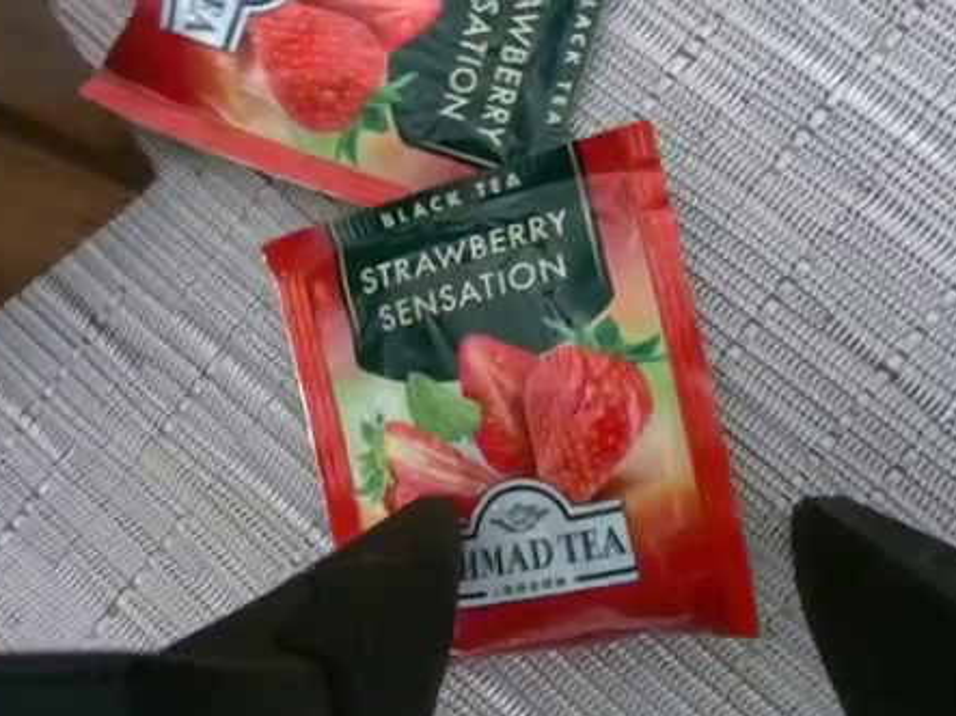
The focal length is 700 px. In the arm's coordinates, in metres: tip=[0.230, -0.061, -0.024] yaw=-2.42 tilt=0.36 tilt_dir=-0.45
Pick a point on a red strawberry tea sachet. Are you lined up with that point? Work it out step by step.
Red strawberry tea sachet: pixel (521, 400)
Where the gripper would land: (627, 512)
Offset right in the image ≈ -0.017 m
Offset up in the image ≈ 0.017 m
Image right, in the arm's axes = (cos(yaw), sin(yaw)) = (cos(-2.42), sin(-2.42)) = (-0.751, -0.661)
Image up, in the arm's axes = (-sin(yaw), cos(yaw)) = (0.661, -0.751)
Move = offset right * image right + offset up * image up = -0.017 * (-0.751, -0.661) + 0.017 * (0.661, -0.751) = (0.024, -0.002) m
Target = tip + move = (0.230, -0.061) + (0.024, -0.002) = (0.254, -0.063) m
Length of the move = sqrt(0.024^2 + (-0.002)^2) = 0.024 m
Lined up (within 0.02 m)? 0.024 >= 0.02, so no
